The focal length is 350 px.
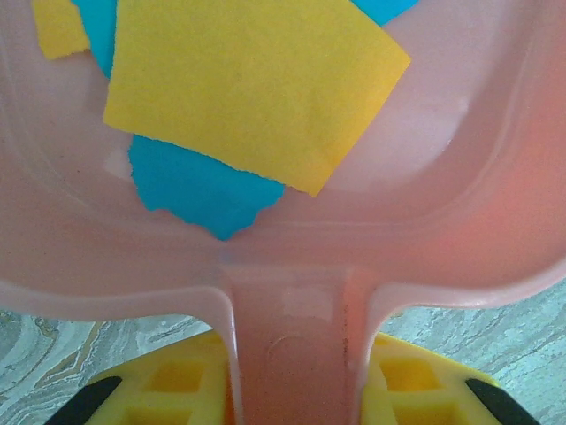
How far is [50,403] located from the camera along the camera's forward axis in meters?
0.12

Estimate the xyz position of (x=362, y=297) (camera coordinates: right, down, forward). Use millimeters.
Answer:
(13, 15, 62)

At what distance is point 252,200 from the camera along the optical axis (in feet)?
0.30

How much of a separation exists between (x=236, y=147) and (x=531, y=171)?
72 mm

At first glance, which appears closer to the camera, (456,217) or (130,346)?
(456,217)

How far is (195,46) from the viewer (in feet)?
0.26

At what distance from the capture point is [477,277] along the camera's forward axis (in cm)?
6.8

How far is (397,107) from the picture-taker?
0.09 metres

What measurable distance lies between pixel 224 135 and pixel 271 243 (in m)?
0.03

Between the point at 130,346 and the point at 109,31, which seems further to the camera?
the point at 130,346

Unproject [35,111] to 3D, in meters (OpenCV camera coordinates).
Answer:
(-0.061, -0.025, 0.083)

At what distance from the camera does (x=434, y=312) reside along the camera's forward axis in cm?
13.3

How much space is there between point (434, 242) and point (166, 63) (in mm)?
77

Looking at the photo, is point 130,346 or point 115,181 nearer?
point 115,181

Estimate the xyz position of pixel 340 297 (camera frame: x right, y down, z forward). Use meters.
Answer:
(0.010, 0.016, 0.065)

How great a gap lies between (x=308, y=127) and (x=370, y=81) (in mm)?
20

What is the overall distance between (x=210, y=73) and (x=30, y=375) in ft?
0.38

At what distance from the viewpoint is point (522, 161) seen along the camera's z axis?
8.5cm

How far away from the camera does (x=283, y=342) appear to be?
0.212 ft

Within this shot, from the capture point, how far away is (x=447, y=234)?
0.09 meters

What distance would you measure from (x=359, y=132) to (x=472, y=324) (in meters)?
0.10
